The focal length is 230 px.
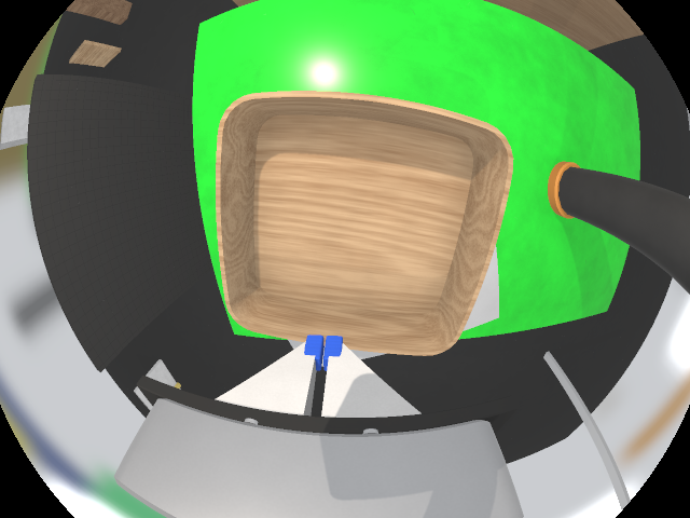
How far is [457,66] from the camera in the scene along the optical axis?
0.203m

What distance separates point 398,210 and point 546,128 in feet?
0.899

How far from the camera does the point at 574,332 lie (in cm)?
112.5

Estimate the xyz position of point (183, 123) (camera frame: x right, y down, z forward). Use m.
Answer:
(-0.482, -0.405, 0.497)

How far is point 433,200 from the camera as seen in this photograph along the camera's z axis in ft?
0.900

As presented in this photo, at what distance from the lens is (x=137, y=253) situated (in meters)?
0.395

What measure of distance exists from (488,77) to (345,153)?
0.232 m

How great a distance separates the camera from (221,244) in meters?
0.230

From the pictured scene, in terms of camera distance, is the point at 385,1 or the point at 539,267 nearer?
the point at 385,1

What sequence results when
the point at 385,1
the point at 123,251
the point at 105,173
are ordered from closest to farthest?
the point at 385,1 → the point at 105,173 → the point at 123,251

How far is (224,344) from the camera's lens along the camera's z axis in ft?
4.422

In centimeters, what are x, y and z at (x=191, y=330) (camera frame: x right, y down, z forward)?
(-108.4, 50.6, 134.3)

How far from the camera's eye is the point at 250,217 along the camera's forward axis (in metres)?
0.292

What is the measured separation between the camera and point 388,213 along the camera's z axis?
0.286m

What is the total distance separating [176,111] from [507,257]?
86.1cm

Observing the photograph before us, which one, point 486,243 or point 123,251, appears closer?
point 486,243

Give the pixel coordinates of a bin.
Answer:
(357, 217)

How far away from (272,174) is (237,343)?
1373 millimetres
